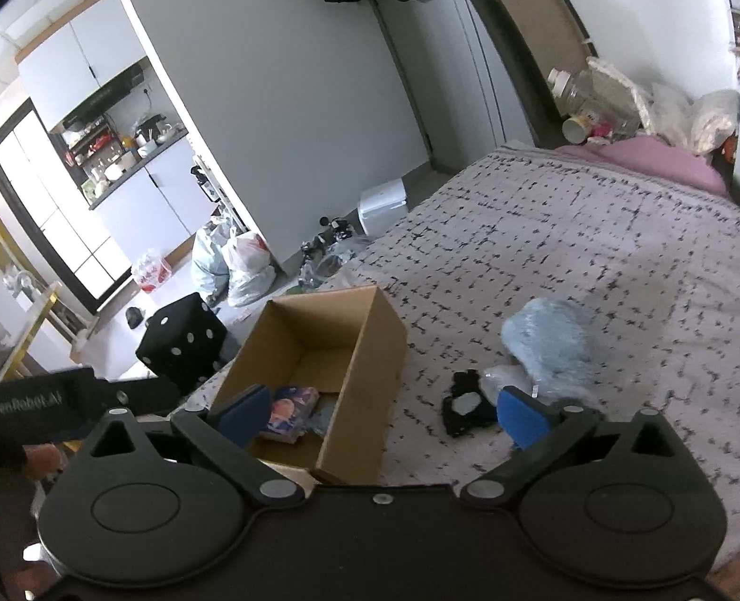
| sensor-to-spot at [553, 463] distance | 2.4in |
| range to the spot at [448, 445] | 11.5in |
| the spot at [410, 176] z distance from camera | 64.2in |
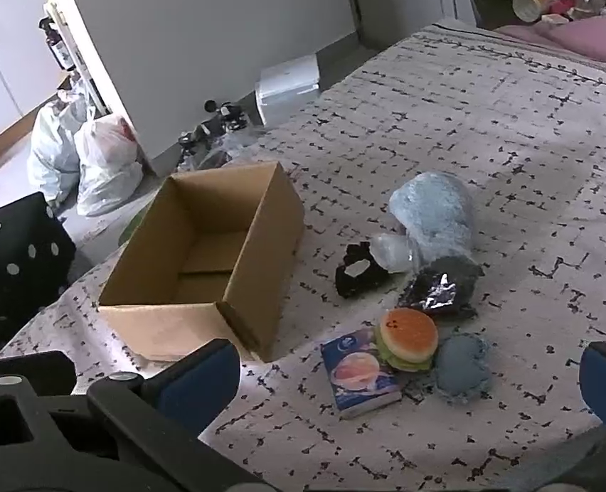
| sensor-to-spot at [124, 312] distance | 18.7in |
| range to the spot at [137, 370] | 21.2in |
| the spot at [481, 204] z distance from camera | 21.3in |
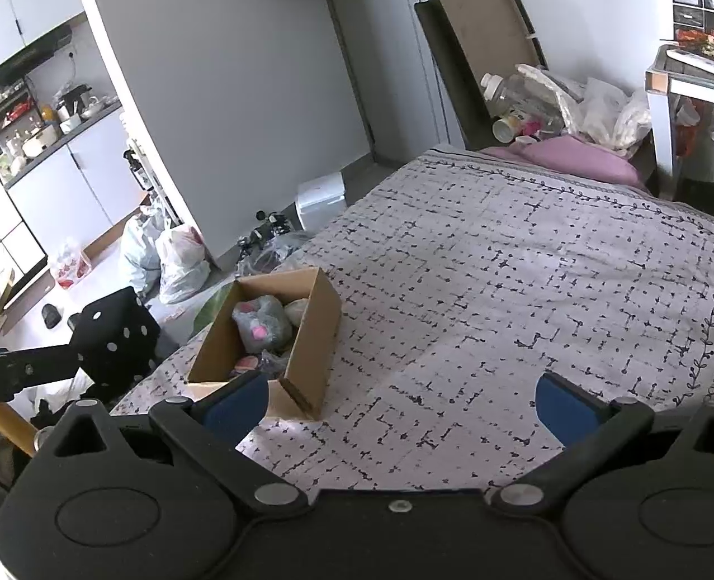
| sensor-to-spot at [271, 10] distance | 52.7in |
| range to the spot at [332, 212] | 62.7in |
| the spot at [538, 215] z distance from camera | 25.0in |
